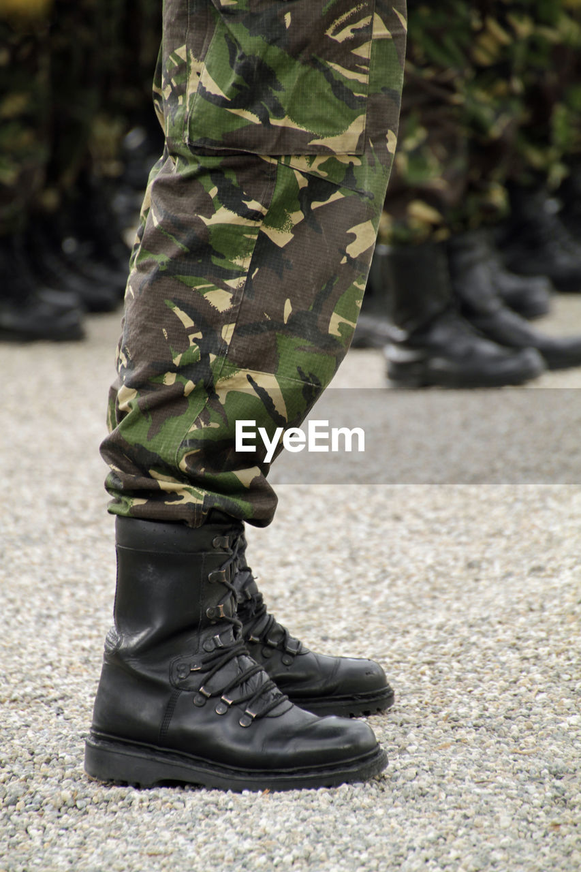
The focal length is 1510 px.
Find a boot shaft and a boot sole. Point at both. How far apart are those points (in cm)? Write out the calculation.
Boot shaft: pixel (171, 580), depth ≈ 145.2 cm
Boot sole: pixel (213, 774), depth ≈ 145.2 cm
Gap in the image plane ≈ 19.0 cm
Depth gap = 145.2 - 145.2 = 0.0 cm
Distance = √(gap in the image plane² + depth gap²) = √(19.0² + 0.0²) = 19.0 cm
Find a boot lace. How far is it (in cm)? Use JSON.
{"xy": [227, 656], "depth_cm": 146.6}
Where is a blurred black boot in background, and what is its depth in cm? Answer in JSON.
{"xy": [441, 330], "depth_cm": 318.1}
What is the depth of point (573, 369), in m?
3.428
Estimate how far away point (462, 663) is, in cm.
171.9
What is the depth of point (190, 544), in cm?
144.2
